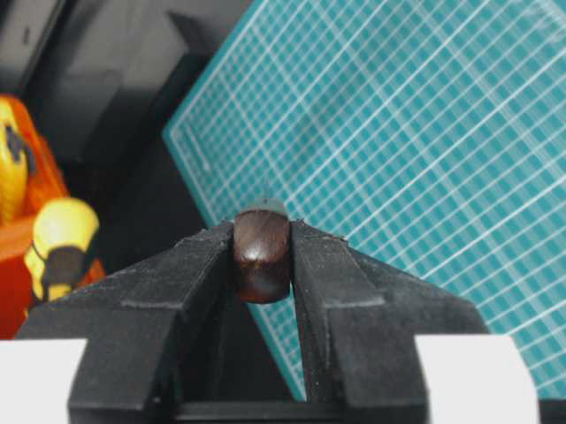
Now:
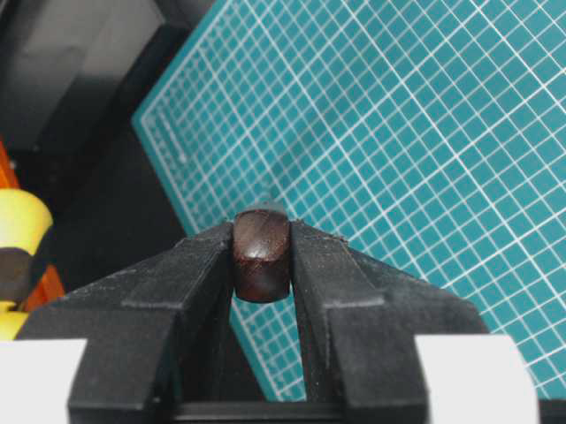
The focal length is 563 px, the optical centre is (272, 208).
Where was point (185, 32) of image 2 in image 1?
[206, 59]
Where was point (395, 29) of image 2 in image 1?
[380, 57]
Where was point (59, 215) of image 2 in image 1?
[101, 218]
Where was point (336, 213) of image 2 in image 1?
[335, 212]
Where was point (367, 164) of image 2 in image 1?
[360, 171]
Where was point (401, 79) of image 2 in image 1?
[386, 98]
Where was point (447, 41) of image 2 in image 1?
[421, 67]
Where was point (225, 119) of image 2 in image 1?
[241, 133]
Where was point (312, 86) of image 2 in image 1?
[313, 104]
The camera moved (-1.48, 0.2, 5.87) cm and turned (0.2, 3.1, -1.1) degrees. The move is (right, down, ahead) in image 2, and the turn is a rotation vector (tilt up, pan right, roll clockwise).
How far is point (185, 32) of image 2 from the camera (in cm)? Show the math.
Same point in image 1: (206, 59)
Lens distortion: small
With the camera's turn undone = (206, 59) rotated by (-0.2, -3.1, 1.1) degrees = (178, 58)
Shift in y = 58 - 32 = 26 px
Pixels from centre = 58 - 208 = -150 px
Depth = (focal length × move down - pixels from centre × move ahead) / shift = (563 × 0.2 - (-150) × 5.87) / 26 = (112.6 - (-880.5)) / 26 = 993.1 / 26 = 38.2 cm
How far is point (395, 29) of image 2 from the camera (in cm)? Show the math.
Same point in image 1: (380, 57)
Lens distortion: small
With the camera's turn undone = (380, 57) rotated by (-0.2, -3.1, 1.1) degrees = (351, 62)
Shift in x = 351 - 395 = -44 px
Pixels from centre = 351 - 272 = 79 px
Depth = (focal length × move right - pixels from centre × move ahead) / shift = (563 × (-1.48) - 79 × 5.87) / (-44) = (-833.24 - 463.73) / (-44) = -1296.97 / (-44) = 29.5 cm
